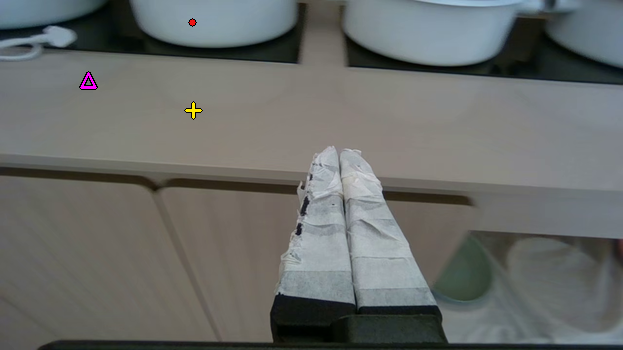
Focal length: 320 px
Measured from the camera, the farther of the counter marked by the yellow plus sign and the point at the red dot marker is the point at the red dot marker.
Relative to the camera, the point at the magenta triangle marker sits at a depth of 480 mm.
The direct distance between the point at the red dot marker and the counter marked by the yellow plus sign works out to 199 mm.
